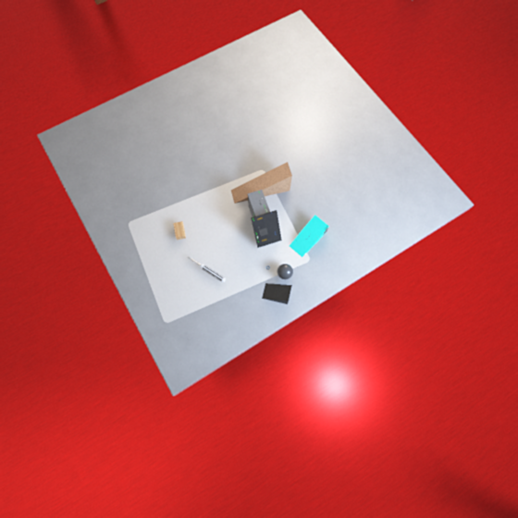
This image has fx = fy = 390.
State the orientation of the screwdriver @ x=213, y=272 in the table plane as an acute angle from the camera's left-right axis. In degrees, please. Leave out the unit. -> 33
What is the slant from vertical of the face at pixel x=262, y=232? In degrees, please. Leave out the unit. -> 32
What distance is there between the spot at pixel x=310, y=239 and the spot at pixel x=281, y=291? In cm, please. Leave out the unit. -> 17
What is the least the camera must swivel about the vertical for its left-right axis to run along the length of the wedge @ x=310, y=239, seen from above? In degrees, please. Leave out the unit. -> 47
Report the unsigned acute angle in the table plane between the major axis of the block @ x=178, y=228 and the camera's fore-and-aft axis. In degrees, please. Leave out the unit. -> 12
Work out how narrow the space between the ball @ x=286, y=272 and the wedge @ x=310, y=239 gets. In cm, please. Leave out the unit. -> 5
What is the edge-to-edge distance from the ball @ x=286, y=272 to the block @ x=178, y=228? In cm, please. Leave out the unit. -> 27
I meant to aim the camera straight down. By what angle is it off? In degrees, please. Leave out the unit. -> 19
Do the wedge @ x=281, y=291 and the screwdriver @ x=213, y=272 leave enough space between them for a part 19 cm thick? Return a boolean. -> False
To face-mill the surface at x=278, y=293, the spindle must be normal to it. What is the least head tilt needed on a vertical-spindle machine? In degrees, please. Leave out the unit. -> 31
